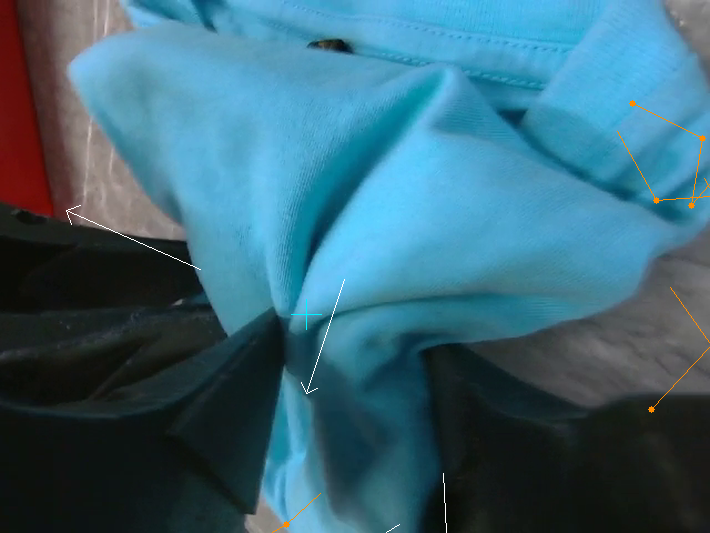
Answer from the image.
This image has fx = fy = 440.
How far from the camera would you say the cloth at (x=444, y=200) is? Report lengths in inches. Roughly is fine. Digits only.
4
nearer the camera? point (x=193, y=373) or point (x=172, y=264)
point (x=193, y=373)
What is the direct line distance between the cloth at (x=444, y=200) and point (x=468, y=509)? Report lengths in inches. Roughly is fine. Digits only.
2
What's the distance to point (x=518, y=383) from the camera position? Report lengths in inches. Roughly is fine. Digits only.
3
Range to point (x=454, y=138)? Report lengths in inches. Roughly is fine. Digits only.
4
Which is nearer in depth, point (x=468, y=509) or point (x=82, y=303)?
point (x=468, y=509)
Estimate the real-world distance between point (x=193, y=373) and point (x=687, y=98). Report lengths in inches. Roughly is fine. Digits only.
4
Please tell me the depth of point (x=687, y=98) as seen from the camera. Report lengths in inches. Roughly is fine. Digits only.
3
